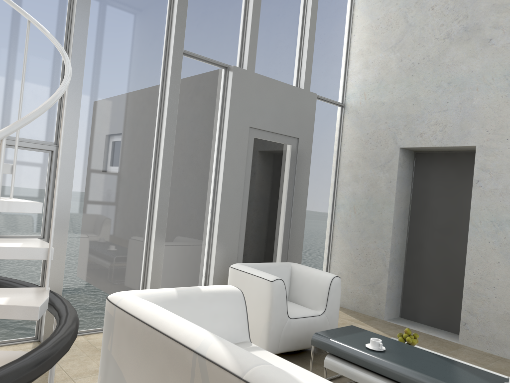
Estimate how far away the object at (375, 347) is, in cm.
301.4
